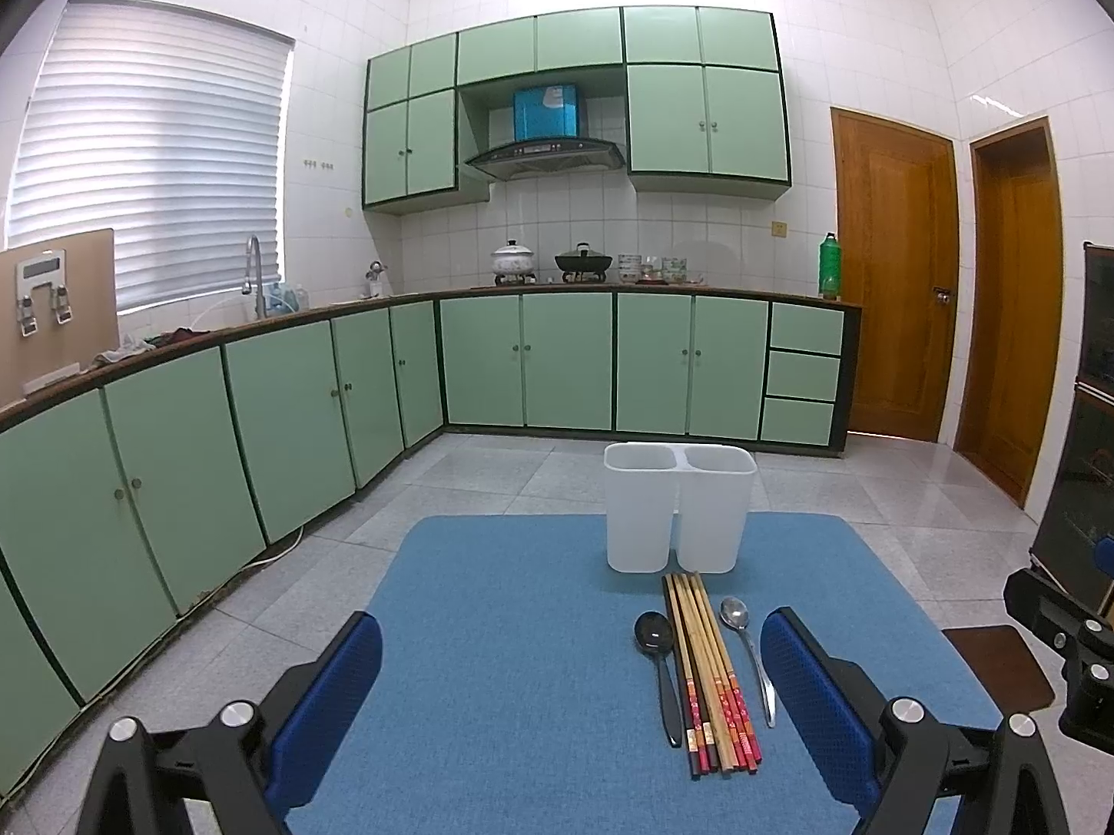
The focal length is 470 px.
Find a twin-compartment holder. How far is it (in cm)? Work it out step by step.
Location: (679, 503)
Opposite edges: (605, 506), (747, 511)
Size in pixels = √((747 − 605)² + (511 − 506)²) = 142 px
True size ≈ 14.5 cm
Depth = focal length × true size ÷ size in pixels = 470 × 14.5 ÷ 142 = 48.0 cm
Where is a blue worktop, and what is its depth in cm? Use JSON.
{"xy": [495, 685], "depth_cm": 35.1}
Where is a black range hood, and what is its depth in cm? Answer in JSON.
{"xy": [545, 157], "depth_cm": 196.0}
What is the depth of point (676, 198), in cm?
224.4
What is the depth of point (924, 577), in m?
1.19
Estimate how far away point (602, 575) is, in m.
0.49
